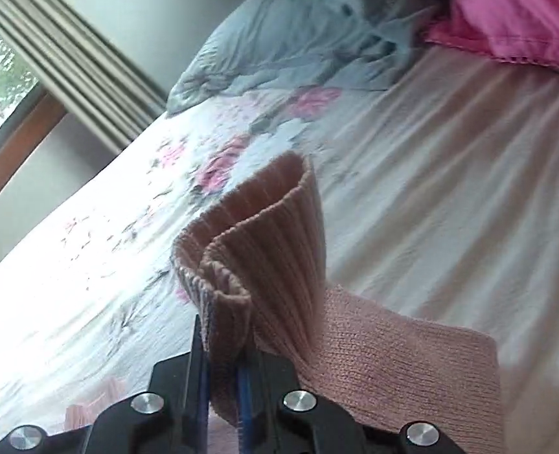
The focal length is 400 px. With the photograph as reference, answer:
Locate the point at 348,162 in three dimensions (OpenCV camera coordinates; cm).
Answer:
(7.9, -7.1, 43.9)

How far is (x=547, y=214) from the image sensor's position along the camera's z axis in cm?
29.0

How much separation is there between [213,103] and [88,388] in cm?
69.6

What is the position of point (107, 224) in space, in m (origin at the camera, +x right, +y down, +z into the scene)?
(-0.428, -0.006, 0.932)

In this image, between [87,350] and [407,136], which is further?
[87,350]

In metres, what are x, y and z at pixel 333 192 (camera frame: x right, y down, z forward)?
(0.059, -0.037, 0.427)

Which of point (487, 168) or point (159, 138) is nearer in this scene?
point (487, 168)

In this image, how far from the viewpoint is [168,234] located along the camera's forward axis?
66.3cm

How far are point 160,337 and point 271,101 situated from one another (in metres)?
0.45

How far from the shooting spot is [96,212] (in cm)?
99.8

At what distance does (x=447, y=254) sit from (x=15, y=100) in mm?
2012

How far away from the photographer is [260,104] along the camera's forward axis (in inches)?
28.69

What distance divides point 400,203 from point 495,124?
13.8 centimetres

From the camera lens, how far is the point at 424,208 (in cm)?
35.6

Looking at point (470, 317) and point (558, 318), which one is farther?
point (470, 317)

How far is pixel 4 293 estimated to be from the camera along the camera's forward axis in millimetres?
958

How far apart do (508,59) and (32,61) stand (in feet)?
5.37

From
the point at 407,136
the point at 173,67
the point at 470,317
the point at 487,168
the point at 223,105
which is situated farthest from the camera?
the point at 173,67

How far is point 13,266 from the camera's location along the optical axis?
1038mm

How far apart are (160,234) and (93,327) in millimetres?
207

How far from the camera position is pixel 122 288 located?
2.107ft

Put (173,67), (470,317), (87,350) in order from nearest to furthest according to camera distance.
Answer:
(470,317) < (87,350) < (173,67)

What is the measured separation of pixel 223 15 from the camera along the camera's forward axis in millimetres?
1570
